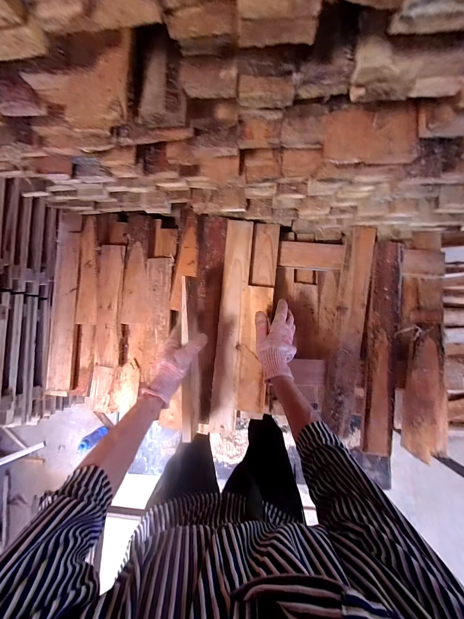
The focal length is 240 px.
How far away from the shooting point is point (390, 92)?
0.877 feet

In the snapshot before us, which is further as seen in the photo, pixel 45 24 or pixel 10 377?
pixel 10 377

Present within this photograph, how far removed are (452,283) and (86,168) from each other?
127.8 cm

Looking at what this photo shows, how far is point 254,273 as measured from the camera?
1.972ft

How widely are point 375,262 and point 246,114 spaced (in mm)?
450

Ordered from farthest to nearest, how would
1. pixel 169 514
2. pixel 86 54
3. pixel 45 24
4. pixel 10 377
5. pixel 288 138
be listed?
pixel 10 377 > pixel 169 514 > pixel 288 138 > pixel 86 54 > pixel 45 24

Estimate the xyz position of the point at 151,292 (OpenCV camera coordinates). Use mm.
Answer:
(-202, -42, 597)

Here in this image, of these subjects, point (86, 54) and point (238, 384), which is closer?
point (86, 54)

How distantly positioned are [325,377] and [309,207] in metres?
0.402

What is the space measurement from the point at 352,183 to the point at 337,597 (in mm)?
525

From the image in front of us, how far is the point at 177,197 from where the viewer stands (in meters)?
0.576

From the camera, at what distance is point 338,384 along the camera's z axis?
56.4cm

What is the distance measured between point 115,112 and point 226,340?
443 millimetres

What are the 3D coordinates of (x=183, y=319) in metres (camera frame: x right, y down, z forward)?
(-0.099, 0.020, 0.487)

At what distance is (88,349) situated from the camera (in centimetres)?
62.1

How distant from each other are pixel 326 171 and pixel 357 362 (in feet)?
1.368

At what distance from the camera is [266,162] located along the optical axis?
1.332 feet

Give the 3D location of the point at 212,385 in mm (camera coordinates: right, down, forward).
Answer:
(-47, 180, 564)

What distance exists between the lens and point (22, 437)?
1977 mm

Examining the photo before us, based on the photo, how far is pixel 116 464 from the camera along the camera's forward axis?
34.1 cm

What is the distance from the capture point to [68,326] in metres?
0.613

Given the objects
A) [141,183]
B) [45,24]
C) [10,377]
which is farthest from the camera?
[10,377]

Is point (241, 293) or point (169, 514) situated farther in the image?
point (241, 293)
